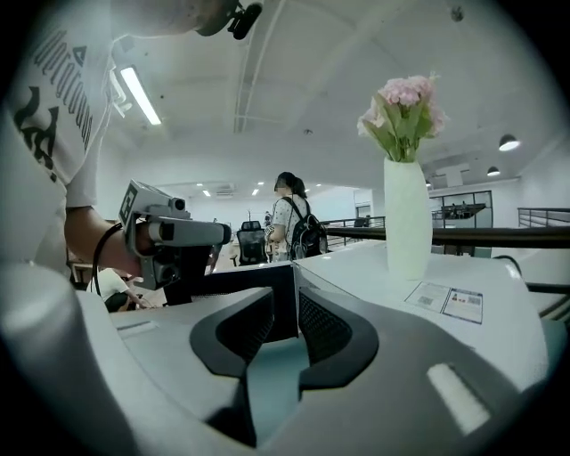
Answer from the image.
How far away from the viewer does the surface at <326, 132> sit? It's about 124.0 inches away.
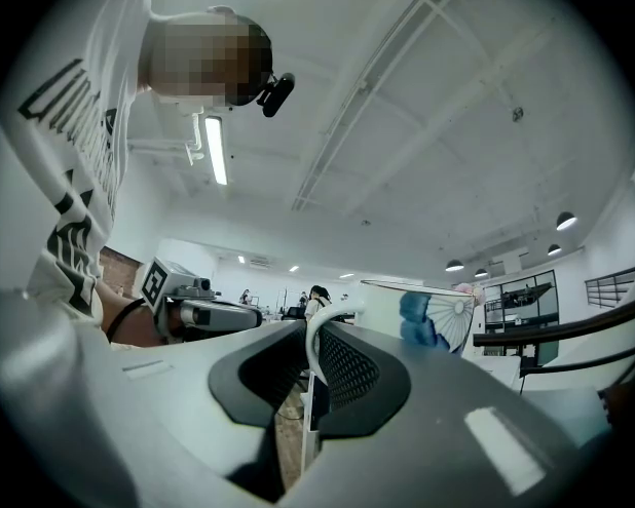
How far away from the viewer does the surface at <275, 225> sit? It's about 132.1 inches away.
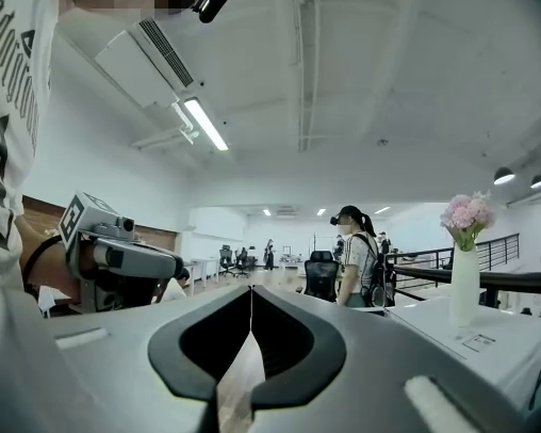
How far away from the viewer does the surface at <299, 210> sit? It's about 188.3 inches away.
